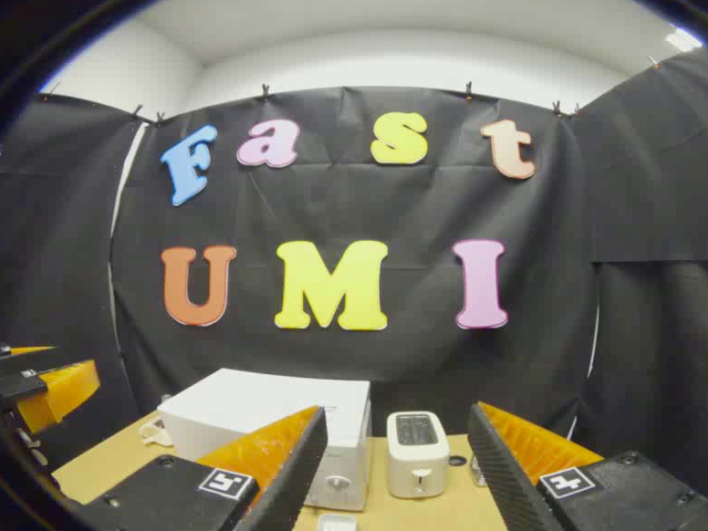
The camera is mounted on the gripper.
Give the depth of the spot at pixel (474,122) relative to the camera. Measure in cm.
The spot at pixel (474,122) lies at roughly 97.4 cm from the camera.
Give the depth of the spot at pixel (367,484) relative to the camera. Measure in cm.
The spot at pixel (367,484) lies at roughly 48.1 cm from the camera.
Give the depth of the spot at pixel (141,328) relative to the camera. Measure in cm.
The spot at pixel (141,328) lies at roughly 94.3 cm from the camera.
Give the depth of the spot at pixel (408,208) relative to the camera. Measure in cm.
The spot at pixel (408,208) lies at roughly 96.4 cm from the camera.
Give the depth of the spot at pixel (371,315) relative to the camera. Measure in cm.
The spot at pixel (371,315) lies at roughly 92.3 cm from the camera.
